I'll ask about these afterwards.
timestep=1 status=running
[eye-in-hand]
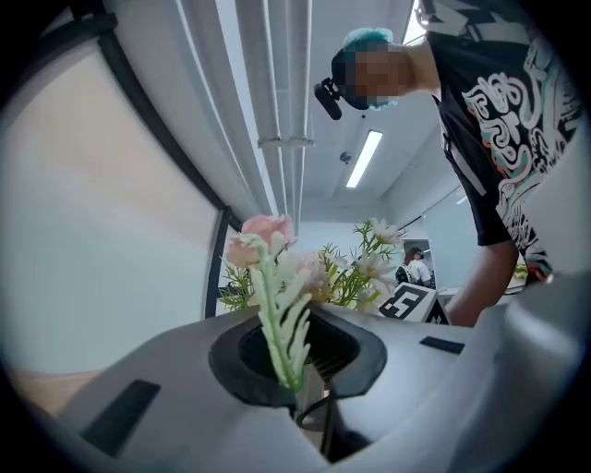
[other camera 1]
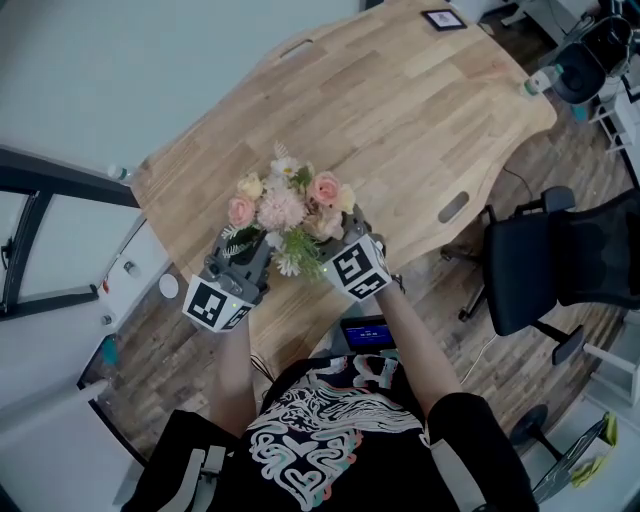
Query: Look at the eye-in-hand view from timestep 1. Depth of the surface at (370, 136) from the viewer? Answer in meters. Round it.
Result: 1.6 meters
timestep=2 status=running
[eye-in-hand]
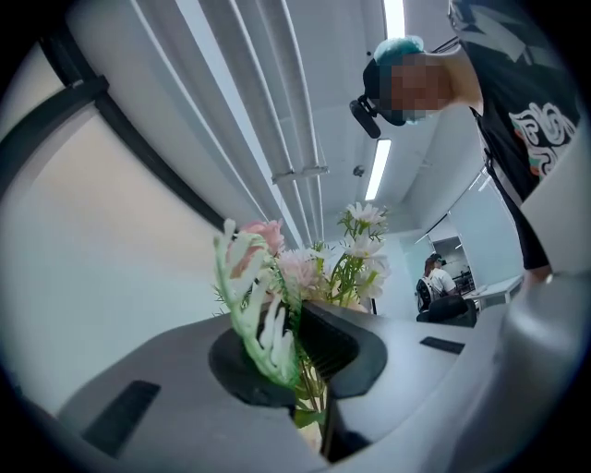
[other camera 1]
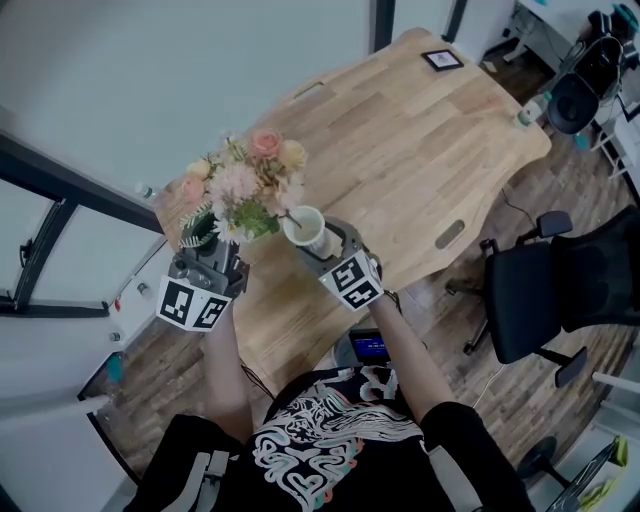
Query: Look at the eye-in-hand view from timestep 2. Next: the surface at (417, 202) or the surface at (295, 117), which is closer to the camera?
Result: the surface at (295, 117)
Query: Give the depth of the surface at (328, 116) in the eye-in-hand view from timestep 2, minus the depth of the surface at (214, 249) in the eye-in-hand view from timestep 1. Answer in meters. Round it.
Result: 0.4 meters
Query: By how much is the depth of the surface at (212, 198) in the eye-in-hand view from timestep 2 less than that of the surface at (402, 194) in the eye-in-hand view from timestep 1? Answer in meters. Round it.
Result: 2.2 meters
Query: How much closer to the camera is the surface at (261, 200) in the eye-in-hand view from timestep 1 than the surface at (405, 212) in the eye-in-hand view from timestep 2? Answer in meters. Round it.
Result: 1.6 meters
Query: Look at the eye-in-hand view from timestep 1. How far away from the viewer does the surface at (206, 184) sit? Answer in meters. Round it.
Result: 1.1 meters
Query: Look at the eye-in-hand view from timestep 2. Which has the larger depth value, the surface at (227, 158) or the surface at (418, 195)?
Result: the surface at (418, 195)
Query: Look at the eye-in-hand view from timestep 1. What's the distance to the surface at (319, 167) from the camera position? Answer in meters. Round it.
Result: 2.9 meters
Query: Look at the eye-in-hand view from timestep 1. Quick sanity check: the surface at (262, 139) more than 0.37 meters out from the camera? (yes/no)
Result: yes
